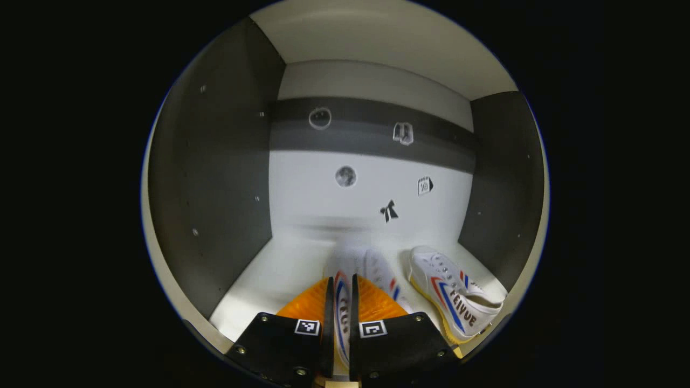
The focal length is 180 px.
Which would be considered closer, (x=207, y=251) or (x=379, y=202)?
(x=207, y=251)

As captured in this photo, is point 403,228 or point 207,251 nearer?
point 207,251

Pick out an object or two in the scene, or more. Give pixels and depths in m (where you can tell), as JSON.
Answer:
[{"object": "white shoe", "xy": [342, 318]}, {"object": "shoe cabinet", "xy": [215, 178], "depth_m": 0.161}, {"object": "cabinet shelf", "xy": [280, 269], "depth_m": 0.251}]

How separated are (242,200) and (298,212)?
0.382ft

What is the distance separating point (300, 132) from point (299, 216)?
0.175 m

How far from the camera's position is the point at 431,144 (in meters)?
0.311

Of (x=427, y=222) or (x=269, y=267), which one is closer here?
(x=269, y=267)

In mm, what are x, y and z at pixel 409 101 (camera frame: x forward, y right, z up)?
(280, 136, 221)

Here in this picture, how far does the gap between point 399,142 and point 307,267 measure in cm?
30.7

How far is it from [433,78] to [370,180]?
322mm

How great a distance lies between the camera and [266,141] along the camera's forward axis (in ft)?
0.876

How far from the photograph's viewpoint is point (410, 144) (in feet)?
0.998

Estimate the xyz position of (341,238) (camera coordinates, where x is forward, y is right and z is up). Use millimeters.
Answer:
(342, -2, -95)

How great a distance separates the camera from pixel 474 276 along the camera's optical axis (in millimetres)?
226

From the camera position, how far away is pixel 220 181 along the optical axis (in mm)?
171

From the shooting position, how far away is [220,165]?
0.541ft

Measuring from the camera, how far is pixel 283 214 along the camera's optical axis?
0.316m

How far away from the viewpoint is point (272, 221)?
1.050 ft
